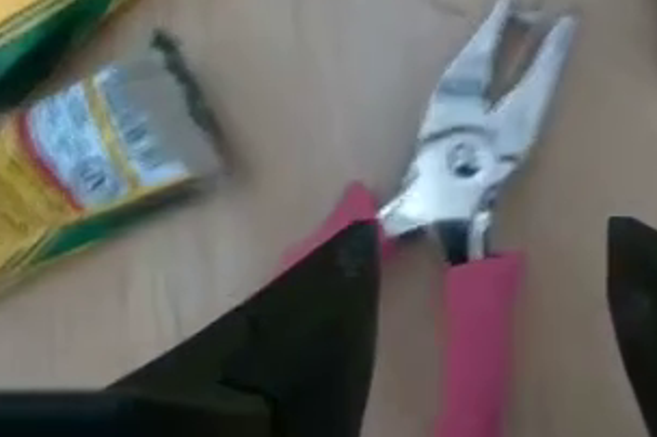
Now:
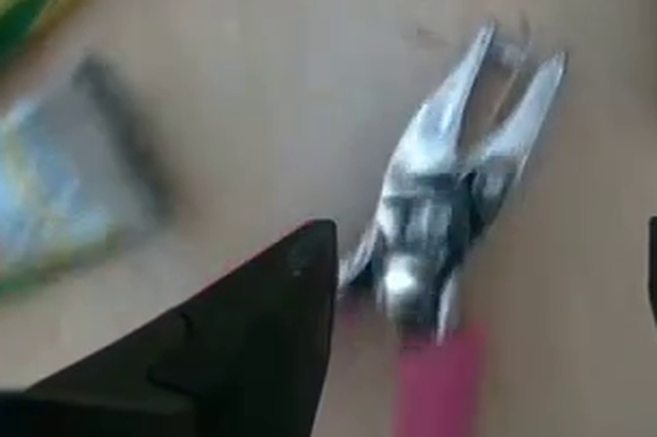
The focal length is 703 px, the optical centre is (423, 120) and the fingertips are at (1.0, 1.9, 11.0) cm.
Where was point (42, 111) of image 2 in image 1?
[120, 81]
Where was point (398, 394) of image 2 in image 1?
[442, 322]
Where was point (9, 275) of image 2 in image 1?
[93, 225]
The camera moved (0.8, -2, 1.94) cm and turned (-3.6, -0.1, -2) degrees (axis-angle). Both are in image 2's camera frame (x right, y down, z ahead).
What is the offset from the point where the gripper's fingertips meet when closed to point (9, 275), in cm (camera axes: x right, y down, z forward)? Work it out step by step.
Match in image 1: (93, 225)
Lens distortion: small
Without the rotation = (93, 225) rotated by (3.6, 0.1, 2) degrees = (94, 169)
Parallax in y = 169 - 275 = -106 px
Pixels from centre = 169 - 120 = 49 px
Depth = (focal length · move down - pixels from centre · move ahead) / parallax = (703 · (-2) - 49 · 1.94) / (-106) = (-1406 - 95.06) / (-106) = -1501.06 / (-106) = 14.2 cm
Right of the camera ≈ -8.5 cm
Down from the camera ≈ 3.2 cm
Offset = (right, down, depth) - fingertips = (-8.5, 3.2, 14.2) - (1.0, 1.9, 11.0) = (-9.5, 1.3, 3.2) cm
If I closed now, would that point be between the fingertips? no
